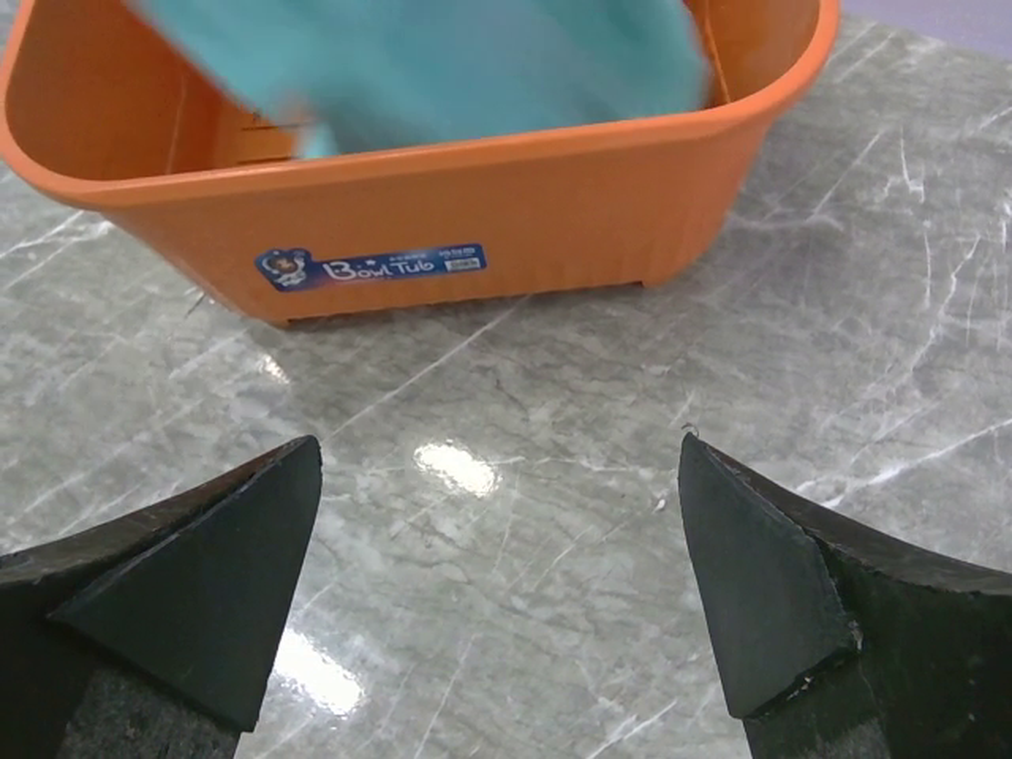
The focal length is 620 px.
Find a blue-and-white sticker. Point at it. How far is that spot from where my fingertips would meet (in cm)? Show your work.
Where the fingertips would meet: at (495, 453), depth ≈ 14.9 cm
Blue-and-white sticker: at (290, 269), depth ≈ 32.9 cm
Ahead = object depth - fingertip depth = 32.9 - 14.9 = 18.0 cm
Right of the fingertips ≈ -11.5 cm
Down from the fingertips ≈ -7.5 cm
Total distance = sqrt(ahead^2 + right^2 + down^2) = sqrt(18.0^2 + (-11.5)^2 + (-7.5)^2) = 22.6 cm
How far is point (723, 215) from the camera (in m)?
0.352
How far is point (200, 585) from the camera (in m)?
0.094
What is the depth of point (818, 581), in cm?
7.9
